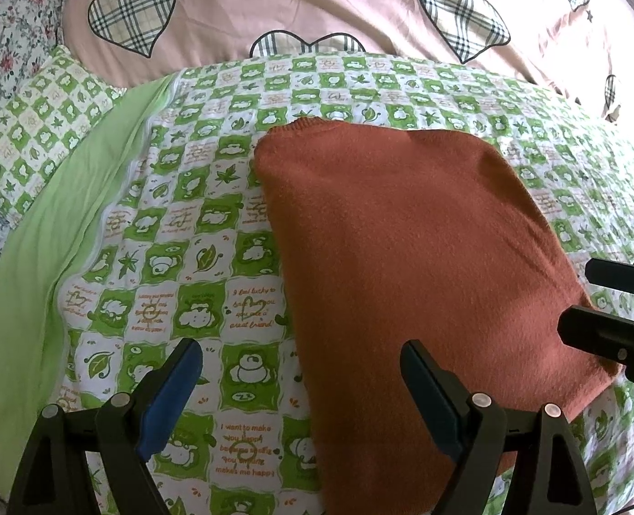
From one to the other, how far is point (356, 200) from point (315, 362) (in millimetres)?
109

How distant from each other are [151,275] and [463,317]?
23.1 cm

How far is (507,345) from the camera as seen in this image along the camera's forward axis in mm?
135

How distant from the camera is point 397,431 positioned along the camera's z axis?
0.382ft

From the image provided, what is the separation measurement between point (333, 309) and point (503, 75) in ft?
1.94

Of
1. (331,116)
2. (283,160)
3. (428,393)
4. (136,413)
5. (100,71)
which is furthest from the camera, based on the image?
(100,71)

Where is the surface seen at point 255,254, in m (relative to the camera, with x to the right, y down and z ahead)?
(-0.048, -0.002, 0.217)

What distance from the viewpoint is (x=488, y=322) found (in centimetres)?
14.3

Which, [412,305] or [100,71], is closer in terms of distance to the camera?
[412,305]

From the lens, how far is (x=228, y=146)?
0.29m

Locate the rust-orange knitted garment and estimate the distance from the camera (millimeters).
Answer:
[420,250], 168 millimeters

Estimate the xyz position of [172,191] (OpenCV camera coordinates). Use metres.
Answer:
(-0.151, -0.070, 0.263)

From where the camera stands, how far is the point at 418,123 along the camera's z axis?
305 mm

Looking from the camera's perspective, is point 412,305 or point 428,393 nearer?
point 428,393

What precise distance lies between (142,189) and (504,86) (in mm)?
609

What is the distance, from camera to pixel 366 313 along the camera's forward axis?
145 mm

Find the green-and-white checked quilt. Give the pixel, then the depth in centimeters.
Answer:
[197,242], 22.6 centimeters

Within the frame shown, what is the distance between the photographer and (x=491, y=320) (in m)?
0.14

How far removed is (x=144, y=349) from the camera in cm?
16.8
